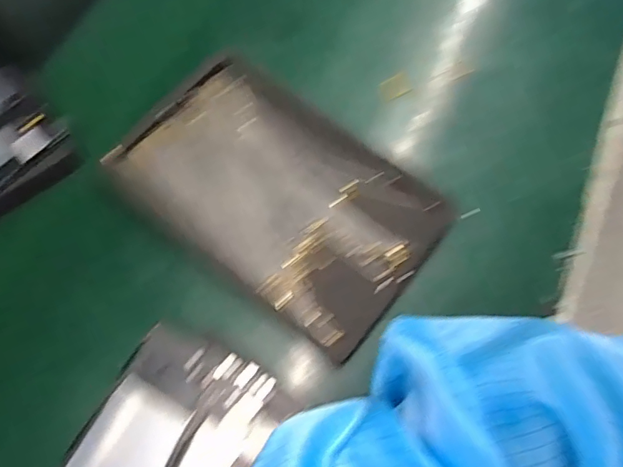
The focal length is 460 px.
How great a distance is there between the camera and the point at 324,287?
1.111 feet

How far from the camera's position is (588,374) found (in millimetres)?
185

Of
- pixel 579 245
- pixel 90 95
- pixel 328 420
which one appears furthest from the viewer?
pixel 90 95

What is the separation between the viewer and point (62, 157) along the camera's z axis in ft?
1.253

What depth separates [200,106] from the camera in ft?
1.276

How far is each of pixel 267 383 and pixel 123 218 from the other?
175 mm

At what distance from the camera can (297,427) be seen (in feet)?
0.717

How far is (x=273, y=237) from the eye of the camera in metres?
0.348

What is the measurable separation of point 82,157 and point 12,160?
52mm

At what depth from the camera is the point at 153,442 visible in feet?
0.960

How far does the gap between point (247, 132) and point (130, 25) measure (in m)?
0.168

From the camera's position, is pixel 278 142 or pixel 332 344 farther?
pixel 278 142

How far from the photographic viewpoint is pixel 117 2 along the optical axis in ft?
1.415

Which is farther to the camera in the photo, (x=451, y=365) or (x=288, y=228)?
(x=288, y=228)

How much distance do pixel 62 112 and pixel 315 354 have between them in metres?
0.296

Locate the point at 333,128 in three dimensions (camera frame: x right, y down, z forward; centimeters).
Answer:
(1.9, -8.8, 38.3)

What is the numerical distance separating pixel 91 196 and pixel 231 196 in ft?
0.384

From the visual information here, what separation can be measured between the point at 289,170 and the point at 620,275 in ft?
3.910

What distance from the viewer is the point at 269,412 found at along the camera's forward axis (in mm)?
298

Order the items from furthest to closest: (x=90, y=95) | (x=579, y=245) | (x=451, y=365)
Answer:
1. (x=90, y=95)
2. (x=579, y=245)
3. (x=451, y=365)

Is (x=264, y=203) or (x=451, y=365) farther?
(x=264, y=203)

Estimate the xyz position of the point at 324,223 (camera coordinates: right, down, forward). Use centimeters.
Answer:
(1.0, -0.7, 35.4)

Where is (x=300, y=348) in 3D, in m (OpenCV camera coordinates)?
(-0.008, 0.082, 0.325)
